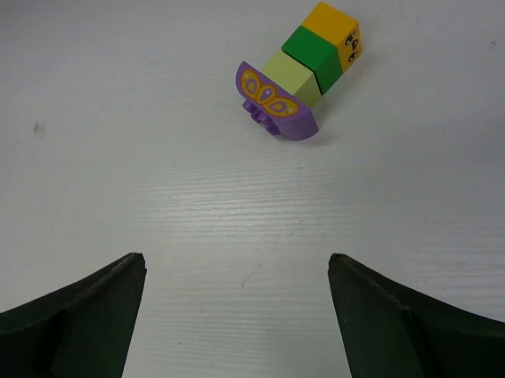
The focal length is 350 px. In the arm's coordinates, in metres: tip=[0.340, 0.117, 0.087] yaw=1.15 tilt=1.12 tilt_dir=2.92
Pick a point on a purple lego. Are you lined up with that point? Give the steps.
Purple lego: pixel (286, 117)
Where the gripper would land if lowered straight down: (287, 272)
Error right in the picture ≈ 0.012 m
Error up in the picture ≈ 0.092 m
Picture right, in the arm's axes = (cos(yaw), sin(yaw)) = (cos(1.15), sin(1.15)) = (0.408, 0.913)
Picture up, in the arm's axes = (-sin(yaw), cos(yaw)) = (-0.913, 0.408)
Move = error right × picture right + error up × picture up = 0.012 × (0.408, 0.913) + 0.092 × (-0.913, 0.408) = (-0.079, 0.048) m
New position = tip + move = (0.340, 0.117) + (-0.079, 0.048) = (0.261, 0.165) m
Length of the move = √((-0.079)² + 0.048²) = 0.092 m
Lined up (within 0.02 m)? 0.092 ≥ 0.02, so no
